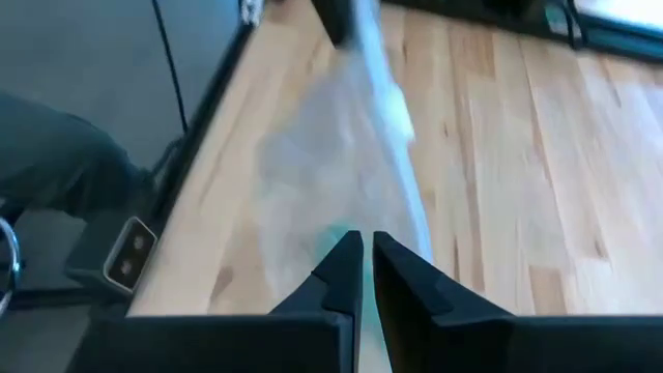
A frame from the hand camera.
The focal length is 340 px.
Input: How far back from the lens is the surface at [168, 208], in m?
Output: 0.284
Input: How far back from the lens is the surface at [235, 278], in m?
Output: 0.263
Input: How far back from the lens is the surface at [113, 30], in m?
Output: 1.413
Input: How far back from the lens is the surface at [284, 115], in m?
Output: 0.354
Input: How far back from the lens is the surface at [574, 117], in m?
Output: 0.422
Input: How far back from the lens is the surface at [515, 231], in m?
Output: 0.324
